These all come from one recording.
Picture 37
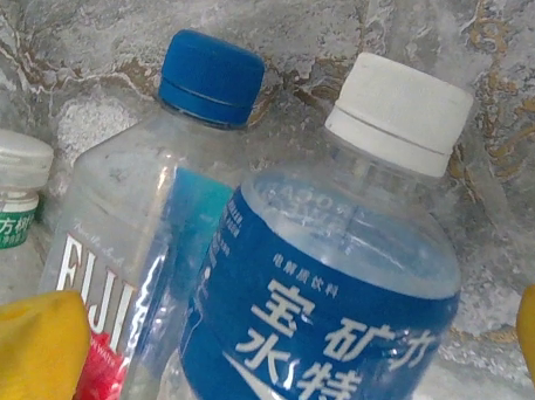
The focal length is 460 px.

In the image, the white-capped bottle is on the right.
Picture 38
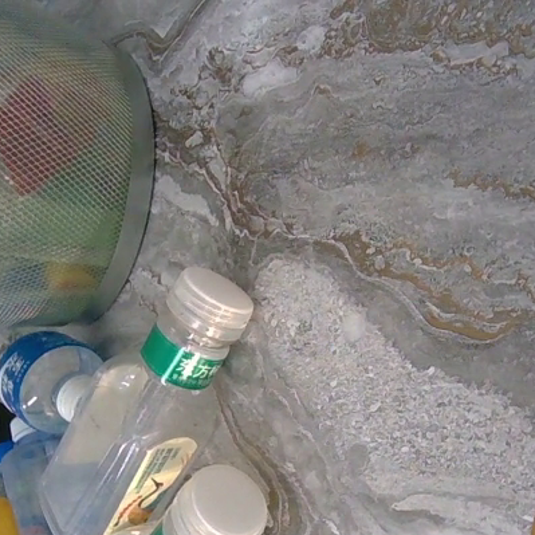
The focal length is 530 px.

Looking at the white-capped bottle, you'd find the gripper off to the right in this shot.
